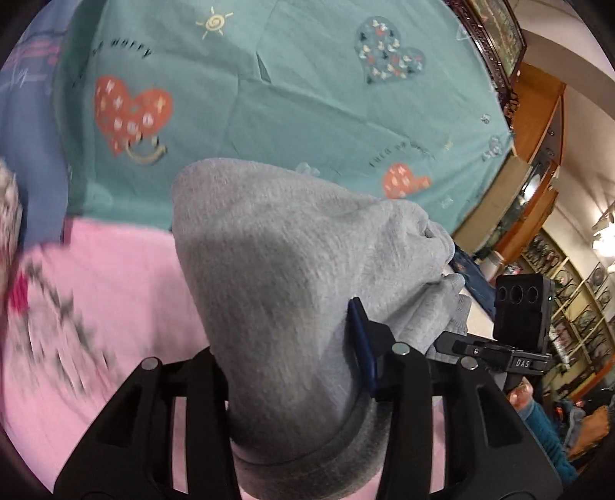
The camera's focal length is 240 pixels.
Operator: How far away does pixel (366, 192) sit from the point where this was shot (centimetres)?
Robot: 51.2 centimetres.
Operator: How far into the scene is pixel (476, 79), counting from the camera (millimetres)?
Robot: 377 millimetres.
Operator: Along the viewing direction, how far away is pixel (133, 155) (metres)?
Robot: The depth is 0.287 metres.
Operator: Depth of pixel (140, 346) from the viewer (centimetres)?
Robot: It's about 23.7 centimetres away.
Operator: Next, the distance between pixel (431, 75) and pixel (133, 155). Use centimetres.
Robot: 58.9 centimetres
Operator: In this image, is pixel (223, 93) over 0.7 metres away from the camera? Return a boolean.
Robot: False
